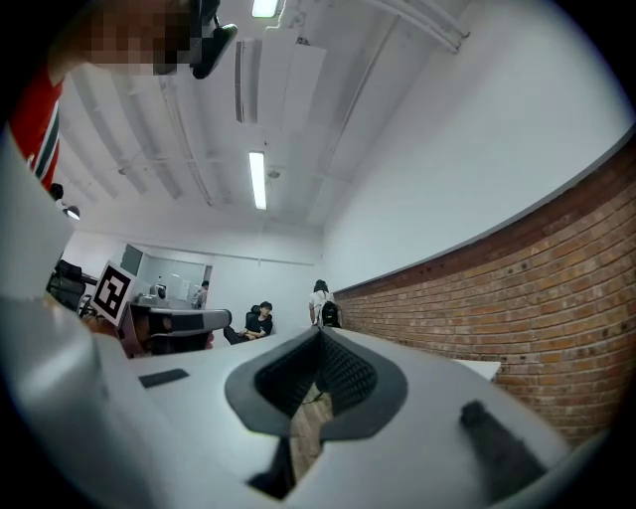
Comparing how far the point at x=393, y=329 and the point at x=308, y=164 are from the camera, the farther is the point at x=308, y=164.
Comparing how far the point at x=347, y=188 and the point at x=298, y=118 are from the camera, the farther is the point at x=347, y=188.
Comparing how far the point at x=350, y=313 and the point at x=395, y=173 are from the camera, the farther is the point at x=350, y=313.
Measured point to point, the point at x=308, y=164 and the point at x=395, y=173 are 158 centimeters apart.
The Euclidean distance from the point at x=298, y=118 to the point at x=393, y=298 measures 215 centimeters.
